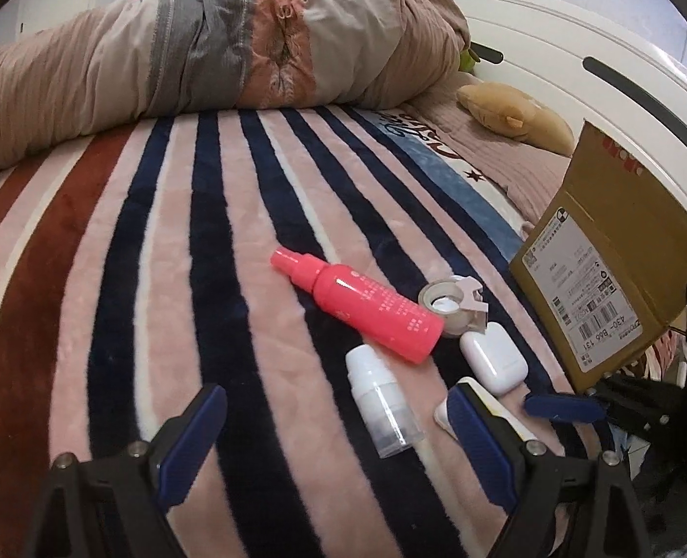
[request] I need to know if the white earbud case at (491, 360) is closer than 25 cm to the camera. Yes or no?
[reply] Yes.
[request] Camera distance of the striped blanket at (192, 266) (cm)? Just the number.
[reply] 18.8
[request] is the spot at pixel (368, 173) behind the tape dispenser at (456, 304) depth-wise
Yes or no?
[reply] Yes.
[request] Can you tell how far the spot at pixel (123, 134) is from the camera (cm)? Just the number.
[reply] 31.7
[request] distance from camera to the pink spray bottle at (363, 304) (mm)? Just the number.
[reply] 173
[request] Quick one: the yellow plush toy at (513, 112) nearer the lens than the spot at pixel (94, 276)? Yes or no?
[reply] No.
